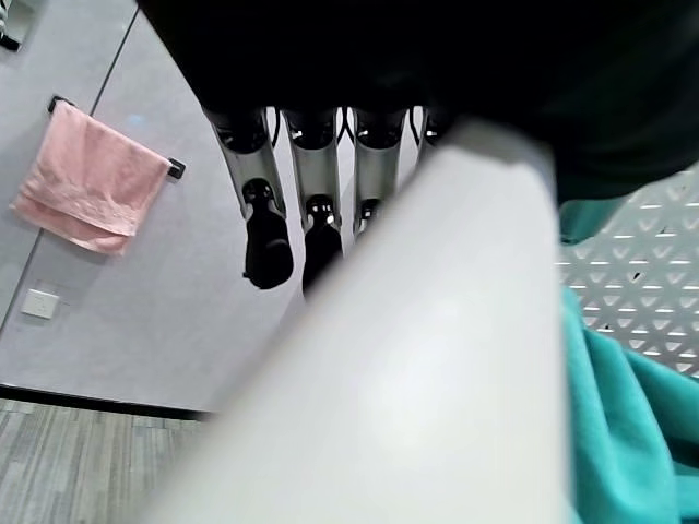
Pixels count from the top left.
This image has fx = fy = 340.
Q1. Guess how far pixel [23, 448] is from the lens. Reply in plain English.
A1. Along the camera's viewing axis, pixel [23, 448] is 102.7 centimeters out.

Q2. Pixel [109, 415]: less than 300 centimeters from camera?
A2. yep

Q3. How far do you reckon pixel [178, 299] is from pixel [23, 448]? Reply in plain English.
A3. A string stretched from pixel [178, 299] to pixel [23, 448] would measure 61.3 centimeters.

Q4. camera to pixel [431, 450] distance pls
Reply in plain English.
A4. The camera is separated from pixel [431, 450] by 6.1 centimeters.

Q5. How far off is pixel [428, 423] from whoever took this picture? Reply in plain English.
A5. The camera is separated from pixel [428, 423] by 6.2 centimeters.

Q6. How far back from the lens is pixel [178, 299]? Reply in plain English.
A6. Pixel [178, 299] lies at roughly 120.5 centimeters from the camera.

